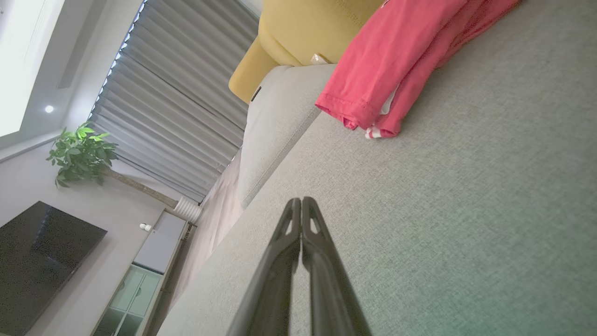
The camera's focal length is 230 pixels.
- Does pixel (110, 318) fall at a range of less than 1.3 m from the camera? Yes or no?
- No.
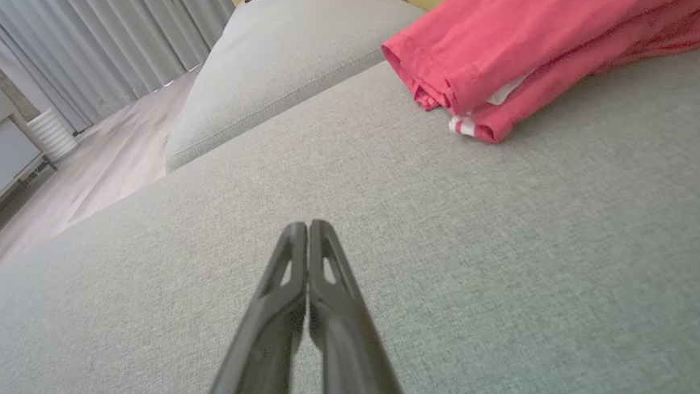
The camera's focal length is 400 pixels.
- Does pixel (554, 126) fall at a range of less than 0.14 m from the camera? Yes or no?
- No.
